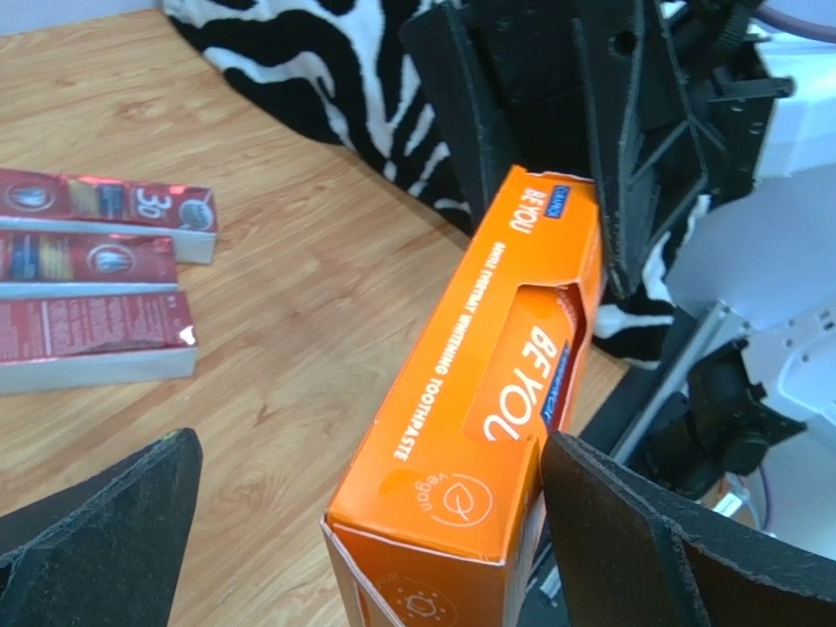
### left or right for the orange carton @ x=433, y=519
right

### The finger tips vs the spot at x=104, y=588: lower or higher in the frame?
higher

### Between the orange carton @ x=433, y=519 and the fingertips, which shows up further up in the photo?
the fingertips

